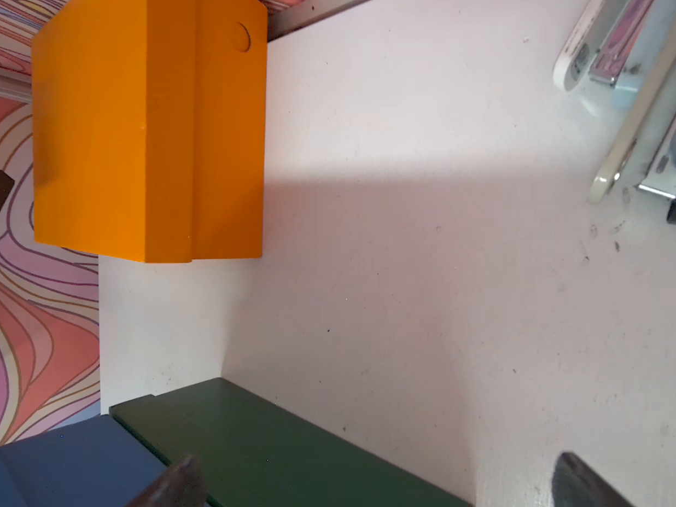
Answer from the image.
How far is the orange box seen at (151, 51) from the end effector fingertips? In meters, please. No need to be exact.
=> 0.36 meters.
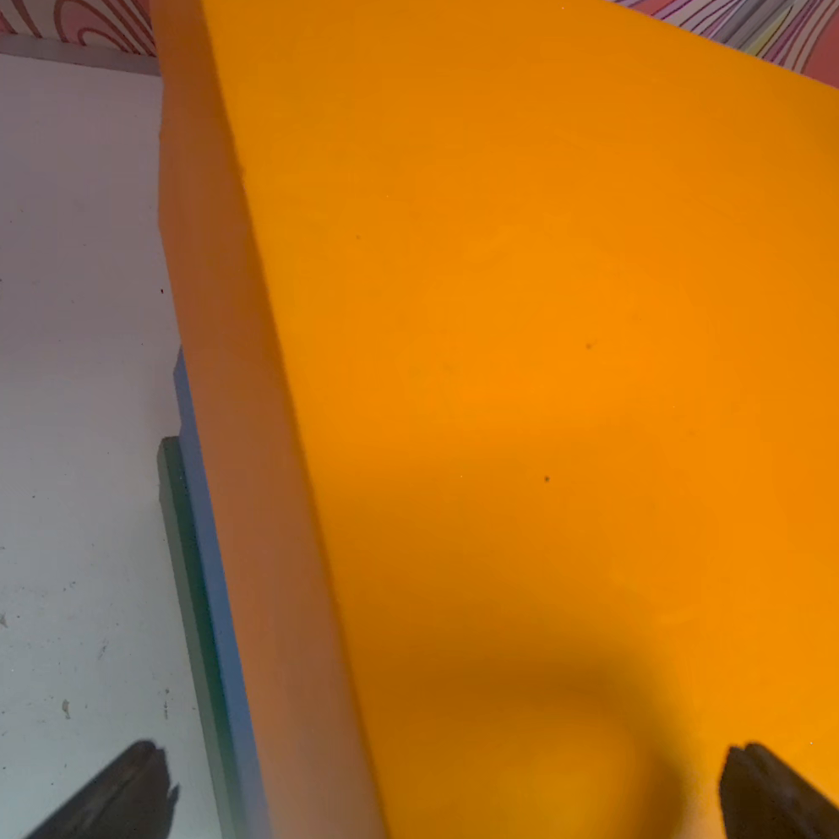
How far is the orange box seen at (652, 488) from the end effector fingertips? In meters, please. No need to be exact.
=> 0.07 meters.
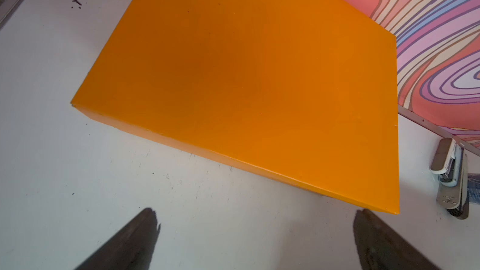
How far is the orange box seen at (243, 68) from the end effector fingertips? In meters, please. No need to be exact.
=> 0.14 meters.
